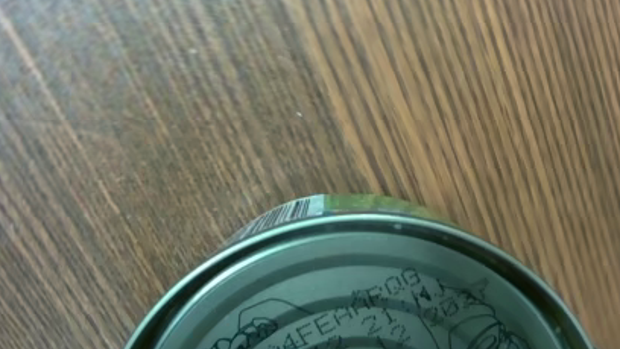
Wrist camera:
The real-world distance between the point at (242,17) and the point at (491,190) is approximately 6.4 cm.
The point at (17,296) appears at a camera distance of 9.7 cm.
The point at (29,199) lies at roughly 9.5 cm from the camera.
